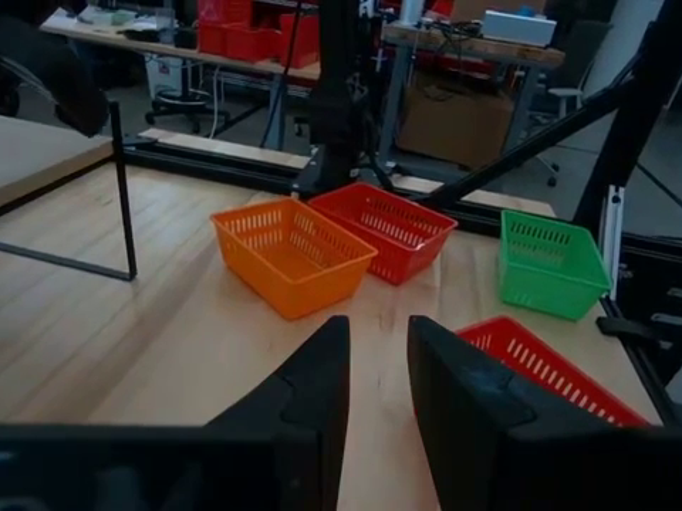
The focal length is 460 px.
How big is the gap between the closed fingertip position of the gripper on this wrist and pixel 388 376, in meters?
0.324

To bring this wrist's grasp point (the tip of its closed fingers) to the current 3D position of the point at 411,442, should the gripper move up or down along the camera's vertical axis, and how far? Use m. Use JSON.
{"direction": "down", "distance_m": 0.128}

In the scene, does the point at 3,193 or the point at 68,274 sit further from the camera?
the point at 68,274

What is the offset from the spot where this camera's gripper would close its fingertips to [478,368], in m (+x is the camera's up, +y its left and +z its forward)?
(0.001, -0.013, -0.033)

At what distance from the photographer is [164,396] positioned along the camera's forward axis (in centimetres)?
36.5

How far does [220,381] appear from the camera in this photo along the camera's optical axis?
1.267 ft

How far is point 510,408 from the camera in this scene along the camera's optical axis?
6.4cm

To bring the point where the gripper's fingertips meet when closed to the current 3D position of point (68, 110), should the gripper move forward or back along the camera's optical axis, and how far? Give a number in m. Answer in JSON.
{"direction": "forward", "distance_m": 0.119}

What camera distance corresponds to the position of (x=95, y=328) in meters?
0.419

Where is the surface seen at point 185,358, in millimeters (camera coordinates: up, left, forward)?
(-91, 137, 403)

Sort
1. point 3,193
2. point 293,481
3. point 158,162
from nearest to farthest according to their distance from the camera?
point 293,481 < point 3,193 < point 158,162

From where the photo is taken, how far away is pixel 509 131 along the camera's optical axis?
2400 millimetres

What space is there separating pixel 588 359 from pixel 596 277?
10.8 cm

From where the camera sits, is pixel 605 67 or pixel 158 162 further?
pixel 605 67

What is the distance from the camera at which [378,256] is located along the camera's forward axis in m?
0.550

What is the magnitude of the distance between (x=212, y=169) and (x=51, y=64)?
539 millimetres

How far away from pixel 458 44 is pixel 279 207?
6.291 feet

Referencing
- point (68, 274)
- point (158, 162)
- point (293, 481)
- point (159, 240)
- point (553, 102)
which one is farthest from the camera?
point (553, 102)

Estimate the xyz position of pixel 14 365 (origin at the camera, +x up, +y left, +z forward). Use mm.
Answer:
(-89, 265, 369)

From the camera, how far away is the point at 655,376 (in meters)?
0.469

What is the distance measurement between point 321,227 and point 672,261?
53.0 centimetres

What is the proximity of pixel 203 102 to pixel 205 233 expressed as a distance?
3.434 m

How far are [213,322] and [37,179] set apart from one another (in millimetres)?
193

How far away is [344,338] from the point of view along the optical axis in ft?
0.298

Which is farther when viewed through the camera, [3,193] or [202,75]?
[202,75]

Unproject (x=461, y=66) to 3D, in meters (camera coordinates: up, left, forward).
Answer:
(1.033, -0.654, 2.508)

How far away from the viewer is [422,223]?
61.5 centimetres
